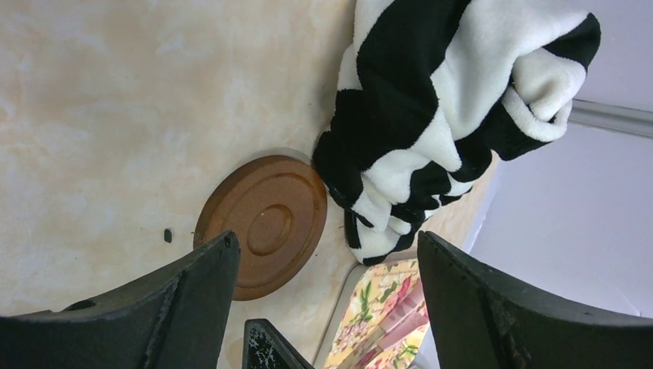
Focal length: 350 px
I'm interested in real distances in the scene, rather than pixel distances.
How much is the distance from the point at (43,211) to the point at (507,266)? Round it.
26 inches

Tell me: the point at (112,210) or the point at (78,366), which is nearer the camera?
the point at (78,366)

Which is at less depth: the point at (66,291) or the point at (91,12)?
the point at (91,12)

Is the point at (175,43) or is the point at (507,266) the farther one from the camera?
the point at (507,266)

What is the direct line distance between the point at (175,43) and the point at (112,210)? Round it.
3 inches

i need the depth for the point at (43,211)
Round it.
6 inches

